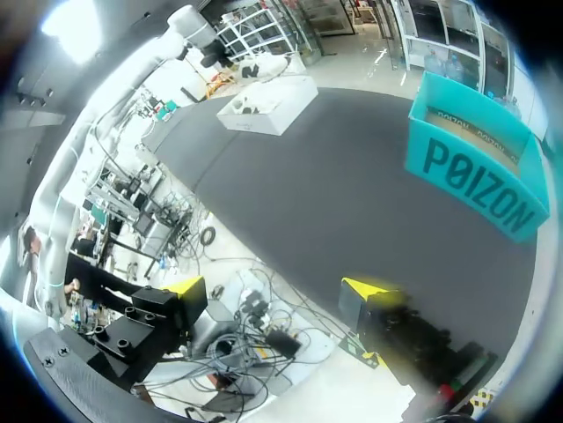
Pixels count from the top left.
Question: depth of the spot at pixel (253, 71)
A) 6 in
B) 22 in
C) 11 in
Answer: B)

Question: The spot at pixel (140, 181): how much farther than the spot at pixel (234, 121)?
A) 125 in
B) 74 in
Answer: B)

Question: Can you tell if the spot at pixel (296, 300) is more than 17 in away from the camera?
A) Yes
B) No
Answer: A)

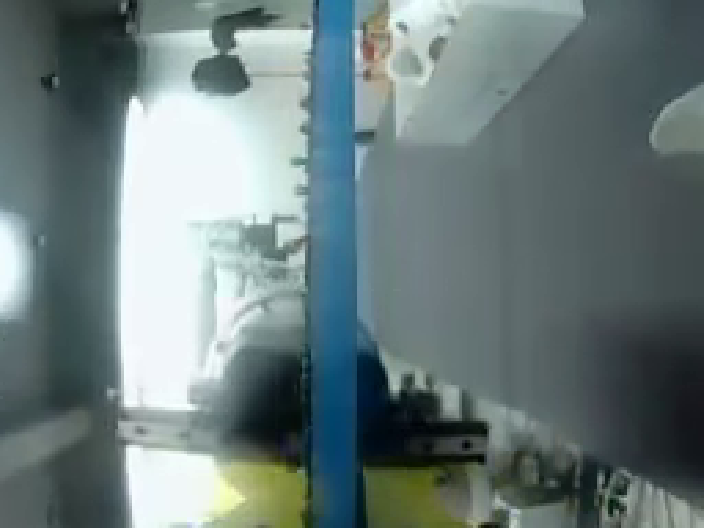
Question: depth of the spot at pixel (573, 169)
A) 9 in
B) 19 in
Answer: B)

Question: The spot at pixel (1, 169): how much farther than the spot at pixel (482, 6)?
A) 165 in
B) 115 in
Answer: B)

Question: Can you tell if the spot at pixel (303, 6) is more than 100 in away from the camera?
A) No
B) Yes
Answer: B)

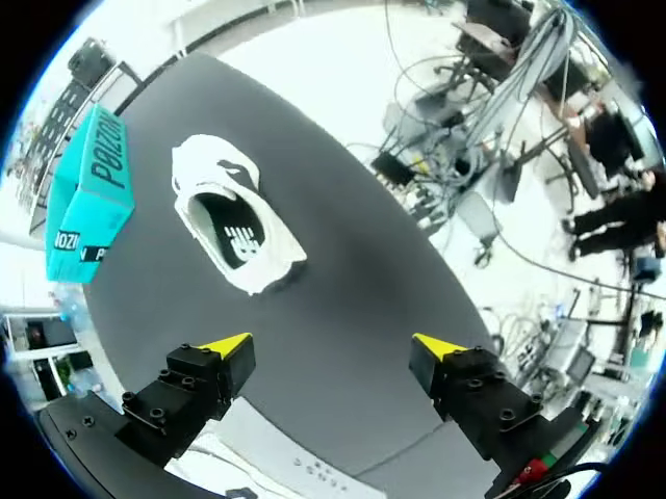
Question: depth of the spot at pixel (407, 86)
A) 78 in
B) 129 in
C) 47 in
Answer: C)

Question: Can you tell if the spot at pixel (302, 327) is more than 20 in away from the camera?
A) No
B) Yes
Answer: A)

